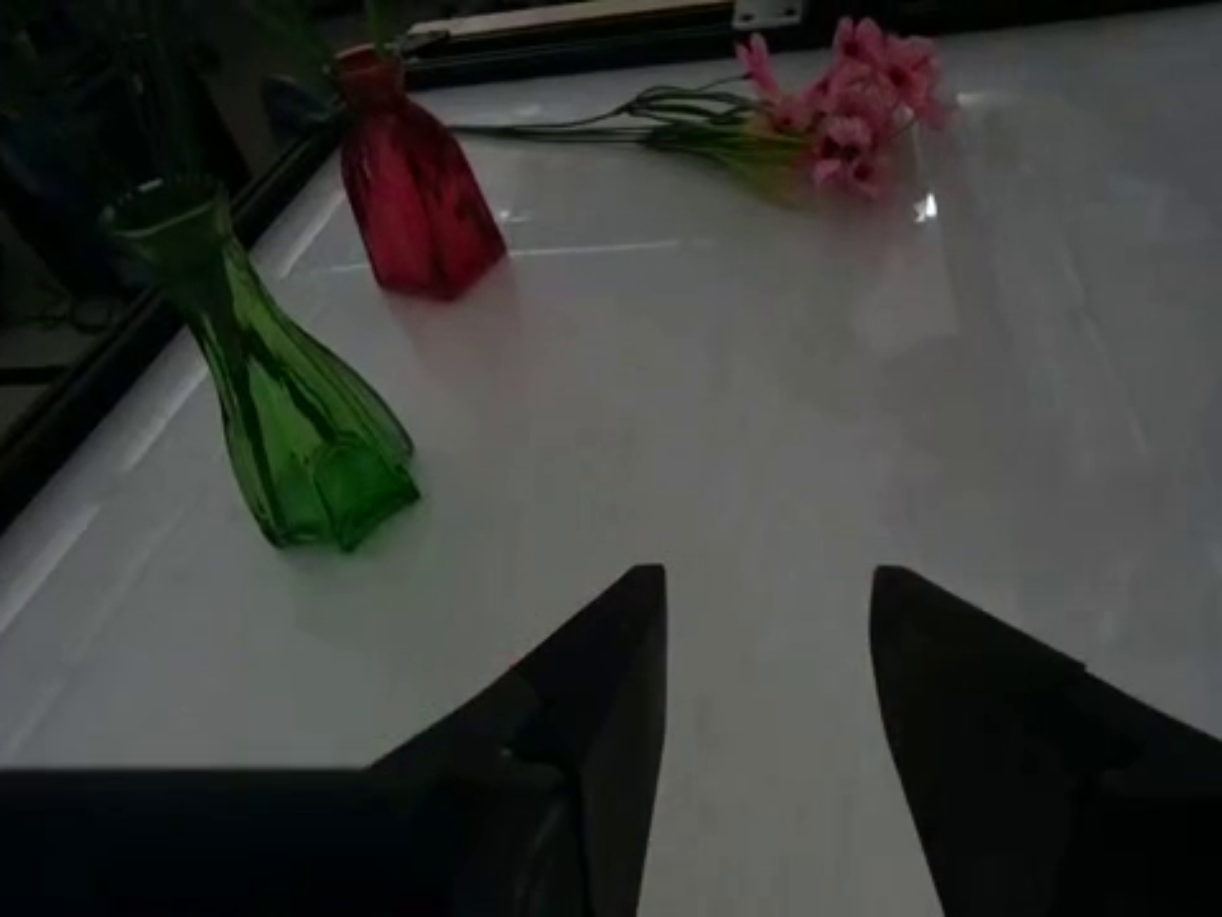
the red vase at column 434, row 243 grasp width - 5.6 centimetres.
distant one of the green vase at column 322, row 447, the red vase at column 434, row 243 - The red vase.
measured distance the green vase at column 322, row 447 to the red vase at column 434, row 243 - 14.9 centimetres.
